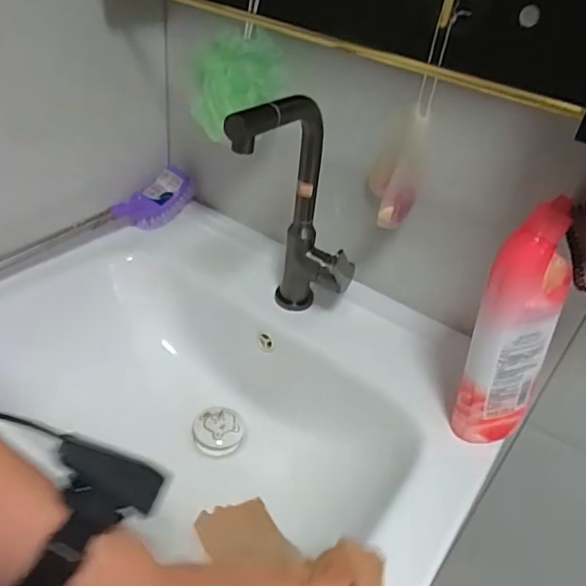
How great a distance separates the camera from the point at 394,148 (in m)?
0.58

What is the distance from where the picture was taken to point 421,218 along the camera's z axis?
65.8 cm

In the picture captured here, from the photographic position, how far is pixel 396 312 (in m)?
0.71

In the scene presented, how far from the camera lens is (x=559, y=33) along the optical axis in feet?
1.61

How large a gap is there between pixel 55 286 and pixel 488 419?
553mm

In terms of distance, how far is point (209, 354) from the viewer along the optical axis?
29.42 inches

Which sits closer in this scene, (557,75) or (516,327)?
(516,327)

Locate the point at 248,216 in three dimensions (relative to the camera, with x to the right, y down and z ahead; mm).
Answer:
(-70, -121, 862)

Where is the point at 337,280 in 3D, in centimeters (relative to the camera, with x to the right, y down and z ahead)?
(5.2, -1.5, 64.4)

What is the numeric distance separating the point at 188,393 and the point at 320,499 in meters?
0.22

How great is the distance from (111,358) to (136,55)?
412mm

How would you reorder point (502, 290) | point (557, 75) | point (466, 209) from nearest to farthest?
1. point (502, 290)
2. point (557, 75)
3. point (466, 209)

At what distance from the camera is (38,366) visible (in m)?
0.68

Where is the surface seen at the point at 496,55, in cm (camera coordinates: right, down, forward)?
(19.9, -23.2, 53.3)

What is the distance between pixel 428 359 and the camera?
0.67m

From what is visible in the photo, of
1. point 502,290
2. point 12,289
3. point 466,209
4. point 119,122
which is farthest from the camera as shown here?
point 119,122

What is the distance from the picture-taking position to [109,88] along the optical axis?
2.528 feet

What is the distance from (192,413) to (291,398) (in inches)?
5.18

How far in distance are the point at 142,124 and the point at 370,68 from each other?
15.58 inches

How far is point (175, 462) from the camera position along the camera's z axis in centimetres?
69.1

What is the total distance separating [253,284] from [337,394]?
19.2cm
